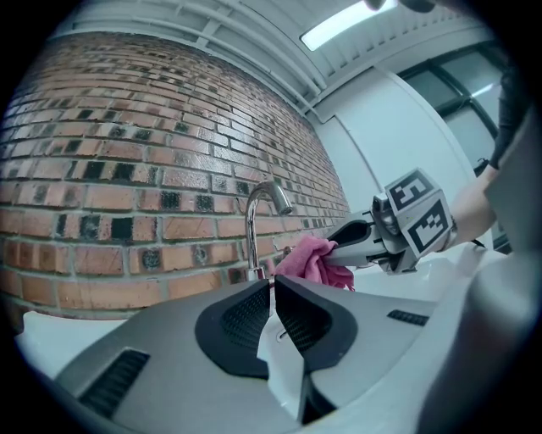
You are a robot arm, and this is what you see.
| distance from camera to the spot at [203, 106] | 369 mm |
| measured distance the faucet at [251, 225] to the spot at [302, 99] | 1827 mm |
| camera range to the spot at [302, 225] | 553 mm |
